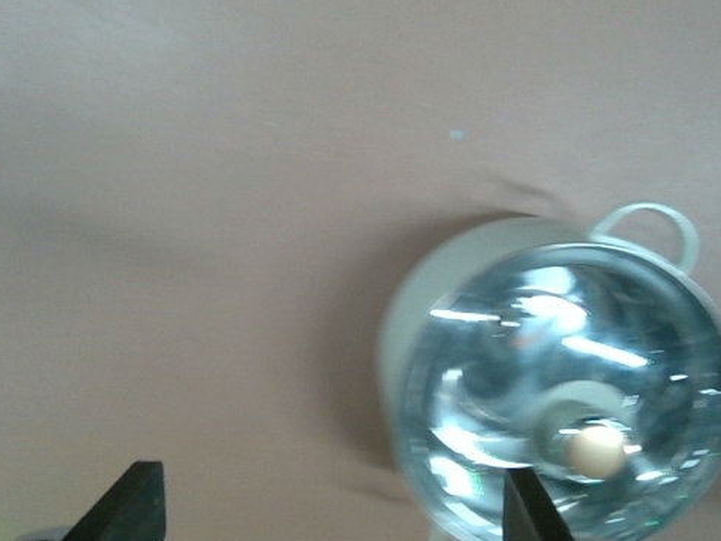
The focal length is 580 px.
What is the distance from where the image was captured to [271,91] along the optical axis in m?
0.481

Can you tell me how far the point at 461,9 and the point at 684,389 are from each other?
1.115 feet

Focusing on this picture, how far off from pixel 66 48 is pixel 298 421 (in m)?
0.375

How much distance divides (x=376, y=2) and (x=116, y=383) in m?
0.404

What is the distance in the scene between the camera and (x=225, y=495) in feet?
1.820

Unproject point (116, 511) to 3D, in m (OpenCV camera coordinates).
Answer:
(-0.052, 0.051, 0.122)

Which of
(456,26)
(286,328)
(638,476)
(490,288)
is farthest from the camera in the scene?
(286,328)

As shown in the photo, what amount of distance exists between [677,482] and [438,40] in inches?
15.14

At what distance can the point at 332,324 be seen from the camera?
20.52 inches

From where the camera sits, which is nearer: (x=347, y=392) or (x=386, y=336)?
(x=386, y=336)

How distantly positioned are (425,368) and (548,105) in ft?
0.838

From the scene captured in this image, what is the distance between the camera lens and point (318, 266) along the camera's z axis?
0.511m

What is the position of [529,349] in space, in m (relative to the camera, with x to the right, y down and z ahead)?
(0.143, 0.067, 0.486)

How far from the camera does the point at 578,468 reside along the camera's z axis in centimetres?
33.6

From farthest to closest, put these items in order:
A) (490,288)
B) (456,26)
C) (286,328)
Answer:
1. (286,328)
2. (456,26)
3. (490,288)

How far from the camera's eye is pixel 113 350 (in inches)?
20.66

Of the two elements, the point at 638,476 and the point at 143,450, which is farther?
the point at 143,450

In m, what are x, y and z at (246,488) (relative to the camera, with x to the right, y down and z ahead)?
(-0.110, 0.210, 0.553)

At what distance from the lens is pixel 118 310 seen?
51.7cm

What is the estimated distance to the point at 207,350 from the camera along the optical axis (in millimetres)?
525

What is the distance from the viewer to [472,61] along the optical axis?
478mm

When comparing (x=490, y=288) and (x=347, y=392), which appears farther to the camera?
(x=347, y=392)

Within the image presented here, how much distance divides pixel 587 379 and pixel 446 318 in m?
0.173
